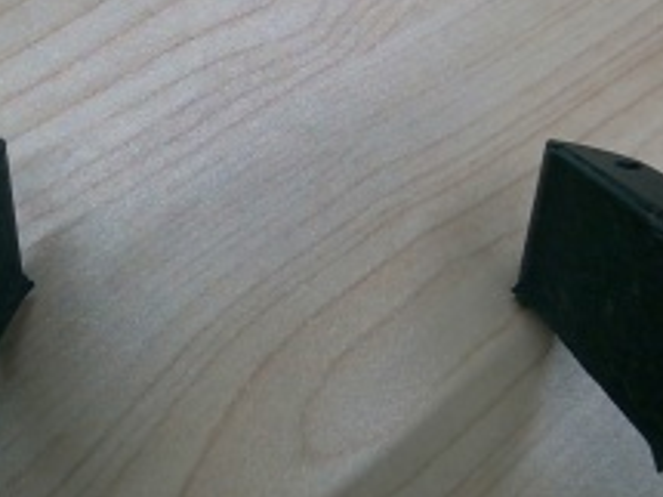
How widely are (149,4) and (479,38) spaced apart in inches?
2.35

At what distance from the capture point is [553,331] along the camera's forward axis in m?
0.11

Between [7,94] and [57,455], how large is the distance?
0.195 feet

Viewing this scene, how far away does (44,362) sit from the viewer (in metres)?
0.09

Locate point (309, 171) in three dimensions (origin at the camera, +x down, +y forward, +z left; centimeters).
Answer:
(-1.3, 10.8, 0.4)

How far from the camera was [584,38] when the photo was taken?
126 mm

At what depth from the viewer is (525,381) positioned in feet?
0.34

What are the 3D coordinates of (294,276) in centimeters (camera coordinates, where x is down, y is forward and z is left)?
(0.4, 10.2, 0.6)

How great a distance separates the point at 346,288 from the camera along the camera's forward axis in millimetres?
102

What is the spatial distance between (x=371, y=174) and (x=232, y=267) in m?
0.03

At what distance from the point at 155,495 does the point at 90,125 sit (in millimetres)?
58

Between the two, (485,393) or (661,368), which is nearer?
(661,368)

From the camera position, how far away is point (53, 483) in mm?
88

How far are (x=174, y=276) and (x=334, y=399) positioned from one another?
3.0 centimetres

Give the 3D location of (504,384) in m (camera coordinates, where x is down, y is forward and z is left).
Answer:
(0.019, 0.103, -0.024)

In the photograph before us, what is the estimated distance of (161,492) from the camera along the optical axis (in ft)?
0.30

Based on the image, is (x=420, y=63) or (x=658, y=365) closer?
(x=658, y=365)

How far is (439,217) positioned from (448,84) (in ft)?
0.08

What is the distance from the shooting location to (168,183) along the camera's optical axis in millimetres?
104

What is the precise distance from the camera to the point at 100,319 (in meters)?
0.10
